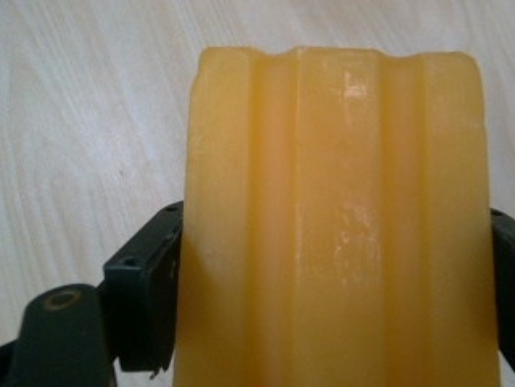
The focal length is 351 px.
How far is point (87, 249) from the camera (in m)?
0.137
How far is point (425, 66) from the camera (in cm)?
8.0
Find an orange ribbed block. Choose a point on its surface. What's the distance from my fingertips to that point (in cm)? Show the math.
Where the fingertips would meet: pixel (320, 213), depth: about 11.2 cm
Orange ribbed block: pixel (330, 218), depth: about 7.3 cm
Forward = object depth - fingertip depth = 7.3 - 11.2 = -3.9 cm
Right of the fingertips: about -0.1 cm
Down from the fingertips: about -0.1 cm
Total distance = sqrt(forward^2 + right^2 + down^2) = sqrt((-3.9)^2 + (-0.1)^2 + (-0.1)^2) = 3.9 cm
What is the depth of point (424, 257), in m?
0.074
